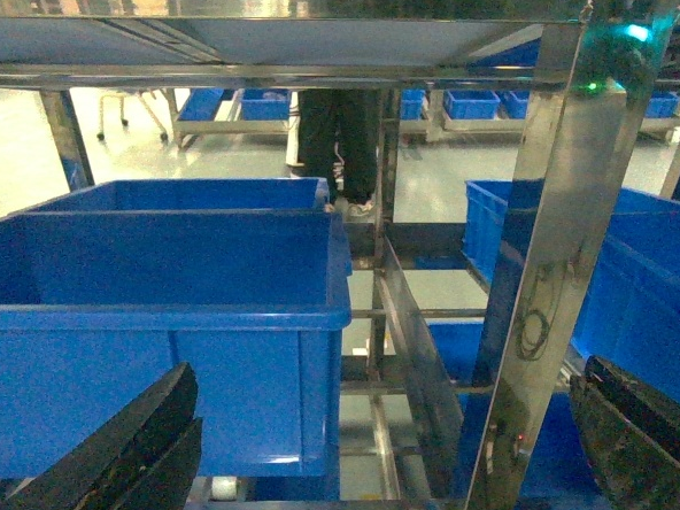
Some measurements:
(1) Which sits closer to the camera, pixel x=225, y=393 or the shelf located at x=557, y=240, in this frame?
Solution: Closer: the shelf located at x=557, y=240
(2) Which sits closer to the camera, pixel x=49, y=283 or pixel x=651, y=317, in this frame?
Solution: Closer: pixel x=651, y=317
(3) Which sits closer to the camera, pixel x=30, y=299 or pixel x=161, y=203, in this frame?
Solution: Closer: pixel x=30, y=299
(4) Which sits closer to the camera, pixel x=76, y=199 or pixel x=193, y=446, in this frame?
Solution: Closer: pixel x=193, y=446
